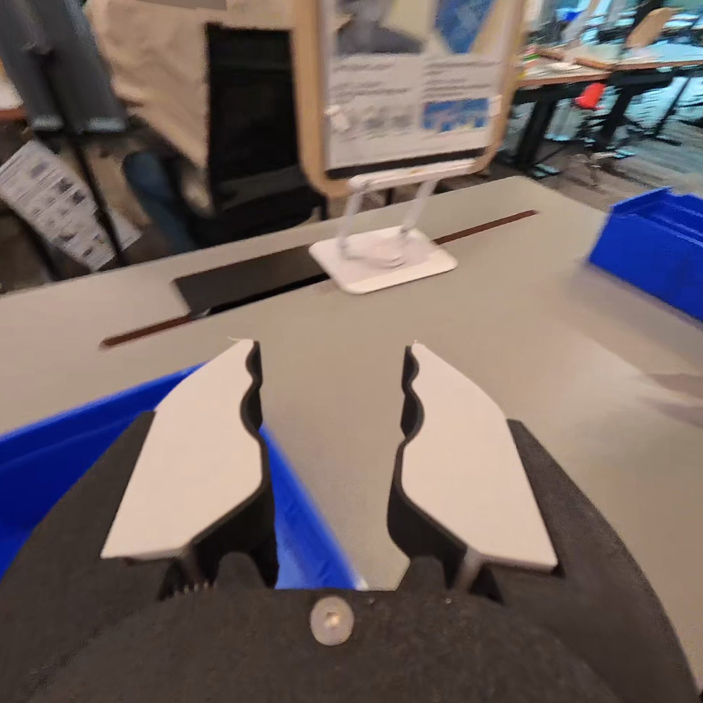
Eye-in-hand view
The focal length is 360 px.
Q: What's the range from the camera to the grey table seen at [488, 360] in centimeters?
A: 50.0 cm
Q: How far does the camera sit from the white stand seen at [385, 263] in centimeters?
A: 63.5 cm
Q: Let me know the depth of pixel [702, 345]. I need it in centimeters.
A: 56.9 cm
